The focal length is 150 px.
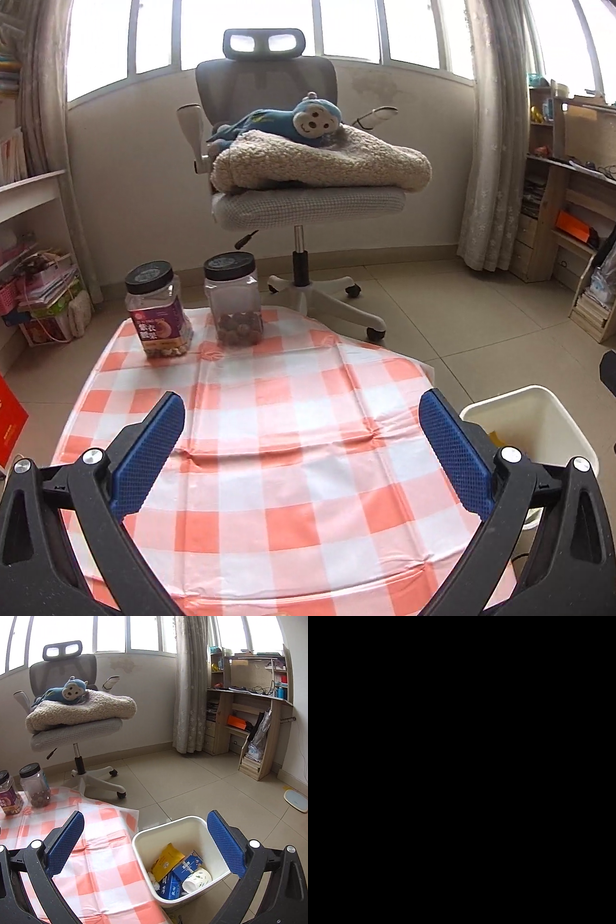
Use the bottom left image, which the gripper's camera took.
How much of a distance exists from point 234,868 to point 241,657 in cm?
184.3

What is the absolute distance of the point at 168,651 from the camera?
1.273 meters

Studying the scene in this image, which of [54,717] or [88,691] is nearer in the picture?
[54,717]

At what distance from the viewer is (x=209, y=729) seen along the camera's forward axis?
149.2 centimetres

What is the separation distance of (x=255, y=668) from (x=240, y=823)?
4.999 feet

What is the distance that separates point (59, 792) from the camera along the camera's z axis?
555 millimetres

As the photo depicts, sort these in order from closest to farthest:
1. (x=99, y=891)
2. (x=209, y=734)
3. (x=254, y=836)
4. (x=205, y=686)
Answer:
(x=99, y=891) → (x=254, y=836) → (x=205, y=686) → (x=209, y=734)

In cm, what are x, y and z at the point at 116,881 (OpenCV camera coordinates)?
(-7.9, 24.6, 26.1)

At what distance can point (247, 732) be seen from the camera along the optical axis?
1.261 meters

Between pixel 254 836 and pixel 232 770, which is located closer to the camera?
pixel 254 836

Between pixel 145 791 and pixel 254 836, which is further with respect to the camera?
pixel 145 791

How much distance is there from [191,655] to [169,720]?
2.471 ft

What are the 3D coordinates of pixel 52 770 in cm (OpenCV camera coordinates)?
(-97.5, 0.0, 122.0)

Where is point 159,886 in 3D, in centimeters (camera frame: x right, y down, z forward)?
(2.2, 36.9, 37.6)

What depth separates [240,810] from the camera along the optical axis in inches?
31.98

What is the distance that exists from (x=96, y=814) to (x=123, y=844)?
0.495 feet

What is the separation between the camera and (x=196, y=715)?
135.3 centimetres

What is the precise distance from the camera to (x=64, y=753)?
1232 mm

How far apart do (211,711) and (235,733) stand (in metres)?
0.357

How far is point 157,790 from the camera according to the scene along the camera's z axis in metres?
1.035

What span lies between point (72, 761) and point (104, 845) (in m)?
1.172

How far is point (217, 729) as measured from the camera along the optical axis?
4.746 feet

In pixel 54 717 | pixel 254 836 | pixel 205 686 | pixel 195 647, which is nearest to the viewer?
pixel 54 717
